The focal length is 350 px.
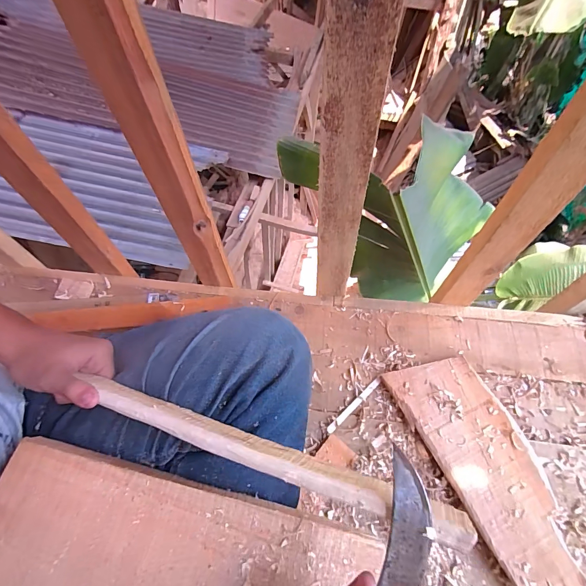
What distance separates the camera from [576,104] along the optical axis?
274 mm

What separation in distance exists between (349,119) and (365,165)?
0.170ft

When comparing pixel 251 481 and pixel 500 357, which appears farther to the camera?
pixel 500 357

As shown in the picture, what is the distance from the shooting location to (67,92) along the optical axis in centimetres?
213.2

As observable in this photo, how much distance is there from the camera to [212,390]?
0.31 m

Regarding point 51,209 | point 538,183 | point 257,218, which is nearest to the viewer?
point 538,183

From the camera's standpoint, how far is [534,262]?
140.2cm

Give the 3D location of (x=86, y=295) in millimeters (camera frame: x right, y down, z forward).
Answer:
(-374, 5, 629)

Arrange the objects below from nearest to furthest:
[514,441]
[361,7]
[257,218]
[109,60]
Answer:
[361,7], [109,60], [514,441], [257,218]

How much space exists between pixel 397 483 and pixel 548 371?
43.3 centimetres

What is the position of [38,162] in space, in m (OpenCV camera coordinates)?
(-0.318, -0.163, 0.434)

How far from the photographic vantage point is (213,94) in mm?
2323

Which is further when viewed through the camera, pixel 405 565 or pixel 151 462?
pixel 151 462

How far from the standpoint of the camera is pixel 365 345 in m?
0.55

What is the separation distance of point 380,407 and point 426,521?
30.9 centimetres

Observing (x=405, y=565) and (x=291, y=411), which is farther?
(x=291, y=411)

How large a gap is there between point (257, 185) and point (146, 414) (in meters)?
1.89

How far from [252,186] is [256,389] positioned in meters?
1.85

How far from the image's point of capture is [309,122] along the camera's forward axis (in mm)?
2636

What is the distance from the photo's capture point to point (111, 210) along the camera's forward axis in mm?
1768

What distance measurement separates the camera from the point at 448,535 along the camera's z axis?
0.20 meters

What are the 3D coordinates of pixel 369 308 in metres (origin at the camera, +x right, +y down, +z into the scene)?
(0.126, 0.026, 0.576)

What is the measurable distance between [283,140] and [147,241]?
42.73 inches
